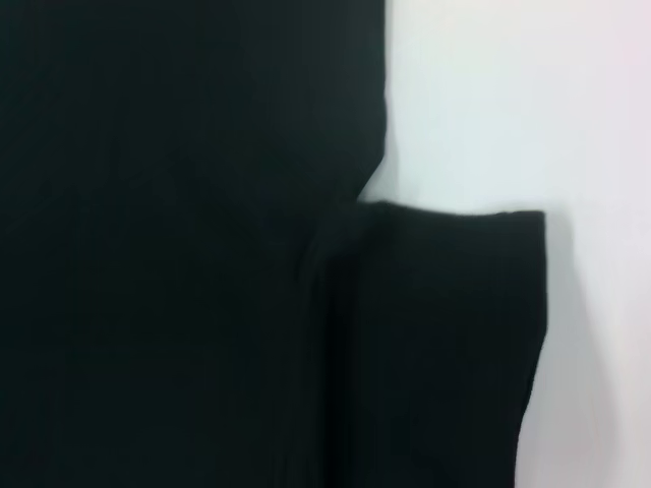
- Quick one: depth of point column 299, row 295?
- about 24.4 centimetres
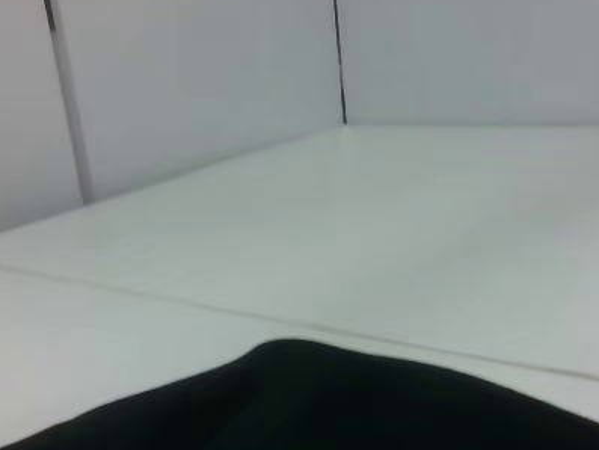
- Quick one: depth of point column 590, row 278?
- about 55.0 centimetres
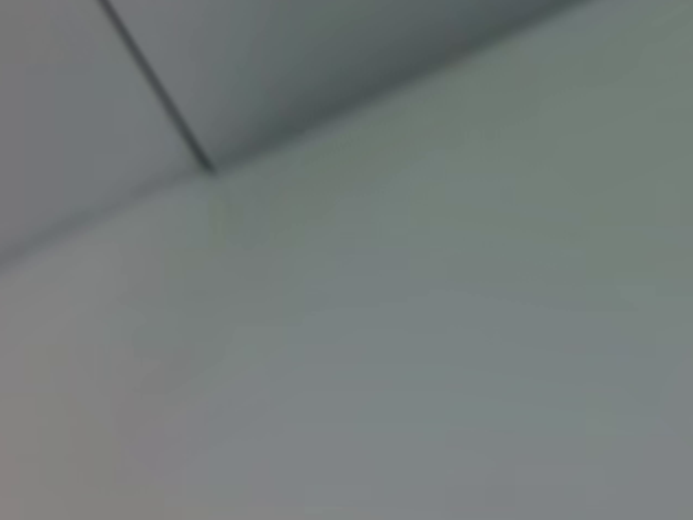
- Quick one: depth of point column 229, row 308?
- about 70.4 centimetres
